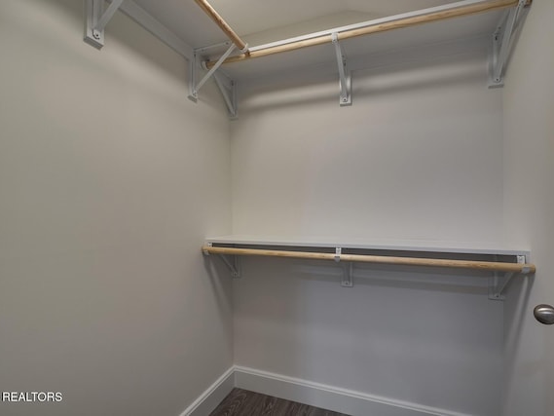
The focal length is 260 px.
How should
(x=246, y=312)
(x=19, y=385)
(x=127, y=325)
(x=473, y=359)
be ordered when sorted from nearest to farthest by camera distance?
(x=19, y=385) < (x=127, y=325) < (x=473, y=359) < (x=246, y=312)

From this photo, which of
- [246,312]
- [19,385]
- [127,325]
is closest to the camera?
[19,385]

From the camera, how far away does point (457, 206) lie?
1.34 meters

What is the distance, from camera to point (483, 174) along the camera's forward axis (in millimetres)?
1293

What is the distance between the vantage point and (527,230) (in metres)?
1.00

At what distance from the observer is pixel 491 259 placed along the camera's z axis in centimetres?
120

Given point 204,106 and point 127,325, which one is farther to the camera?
point 204,106

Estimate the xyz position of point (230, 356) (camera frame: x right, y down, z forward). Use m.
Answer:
(-0.32, 1.01, 1.80)

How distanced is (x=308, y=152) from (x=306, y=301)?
0.95 meters

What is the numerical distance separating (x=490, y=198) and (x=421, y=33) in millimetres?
901

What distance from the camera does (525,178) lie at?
1006 mm

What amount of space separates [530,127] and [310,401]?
1819 millimetres

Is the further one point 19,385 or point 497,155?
point 497,155

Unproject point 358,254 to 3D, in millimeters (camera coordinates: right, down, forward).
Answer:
(431, 245, 1356)

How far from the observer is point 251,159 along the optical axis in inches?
70.1

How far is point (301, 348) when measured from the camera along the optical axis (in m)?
1.67

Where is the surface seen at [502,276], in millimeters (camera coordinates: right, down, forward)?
(1107, 333, 1240)

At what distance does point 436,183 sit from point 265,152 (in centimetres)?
104

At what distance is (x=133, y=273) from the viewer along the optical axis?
1.15m

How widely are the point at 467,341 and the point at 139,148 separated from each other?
1880mm

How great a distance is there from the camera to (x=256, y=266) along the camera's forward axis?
1768 mm

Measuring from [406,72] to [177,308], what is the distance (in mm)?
1777

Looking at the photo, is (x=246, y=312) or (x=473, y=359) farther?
(x=246, y=312)
